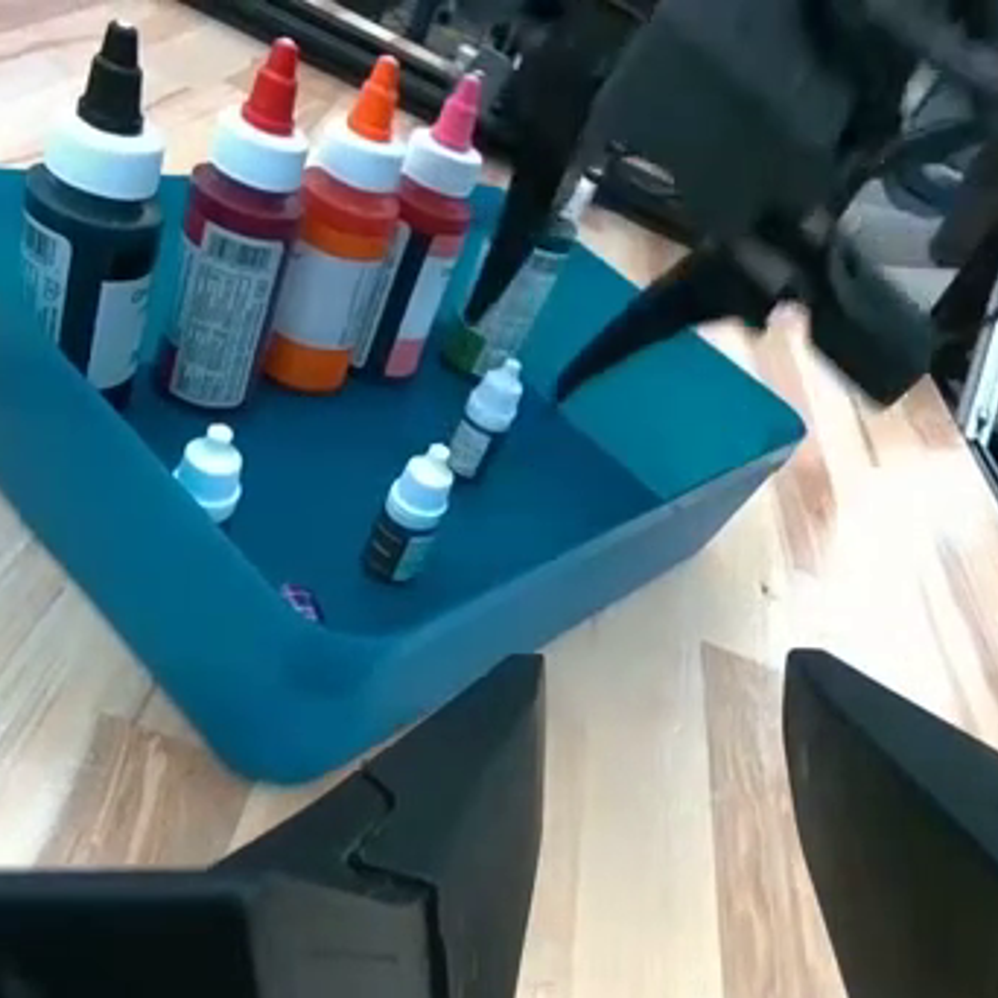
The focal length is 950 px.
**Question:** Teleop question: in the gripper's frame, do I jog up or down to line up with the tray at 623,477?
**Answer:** down

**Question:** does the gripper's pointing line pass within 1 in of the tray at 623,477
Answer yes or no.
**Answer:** no

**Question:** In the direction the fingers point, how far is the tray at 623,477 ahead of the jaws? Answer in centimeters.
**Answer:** 31.2

